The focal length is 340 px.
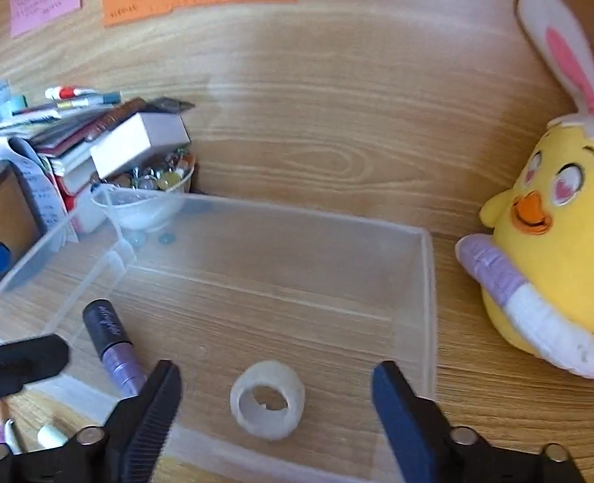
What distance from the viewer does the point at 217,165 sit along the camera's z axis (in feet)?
1.147

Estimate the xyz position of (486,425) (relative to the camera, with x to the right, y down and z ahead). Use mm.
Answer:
(125, 113, 174)

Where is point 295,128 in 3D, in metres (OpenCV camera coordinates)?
(0.000, -0.105, 0.309)

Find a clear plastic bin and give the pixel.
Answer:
(429,302)

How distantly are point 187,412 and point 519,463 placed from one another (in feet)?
0.595

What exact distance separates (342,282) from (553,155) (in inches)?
7.00

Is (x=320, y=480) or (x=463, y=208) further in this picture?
(x=463, y=208)

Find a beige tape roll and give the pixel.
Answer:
(268, 400)

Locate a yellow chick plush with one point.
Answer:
[582, 247]

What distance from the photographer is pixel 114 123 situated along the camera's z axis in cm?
26.6

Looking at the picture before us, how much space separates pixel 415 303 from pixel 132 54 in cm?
34.8

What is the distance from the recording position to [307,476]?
0.099m

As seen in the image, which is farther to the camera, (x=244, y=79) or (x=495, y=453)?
(x=244, y=79)

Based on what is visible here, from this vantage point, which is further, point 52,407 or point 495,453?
point 52,407

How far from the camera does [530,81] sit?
217 millimetres

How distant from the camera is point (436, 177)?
29.8 centimetres

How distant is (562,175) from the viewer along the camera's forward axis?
0.534 feet

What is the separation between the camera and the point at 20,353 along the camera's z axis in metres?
0.086

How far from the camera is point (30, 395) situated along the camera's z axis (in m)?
0.177

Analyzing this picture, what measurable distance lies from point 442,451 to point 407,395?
0.023 metres
